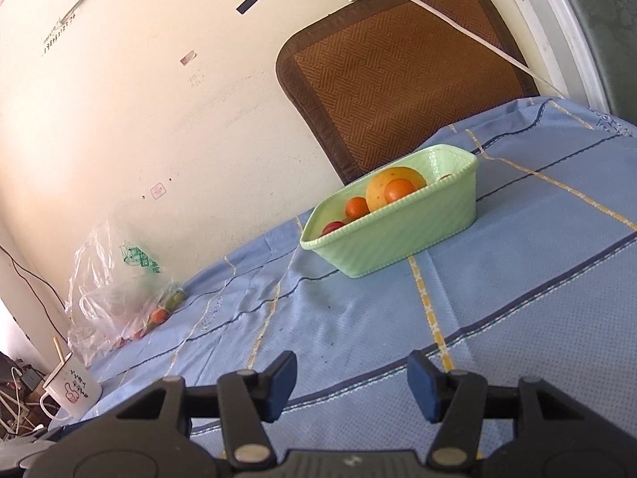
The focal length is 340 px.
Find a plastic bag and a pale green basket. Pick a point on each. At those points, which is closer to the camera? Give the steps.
Plastic bag: pixel (123, 293), depth ≈ 53.8 cm
Pale green basket: pixel (441, 209), depth ≈ 25.7 cm
Compare the depths: 25.7 < 53.8
Answer: pale green basket
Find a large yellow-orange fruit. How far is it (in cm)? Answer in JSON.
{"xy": [376, 186], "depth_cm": 30.9}
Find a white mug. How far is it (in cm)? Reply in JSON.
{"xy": [80, 399], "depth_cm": 38.0}
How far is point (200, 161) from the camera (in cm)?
53.3
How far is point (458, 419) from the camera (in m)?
0.068
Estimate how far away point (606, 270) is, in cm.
15.3
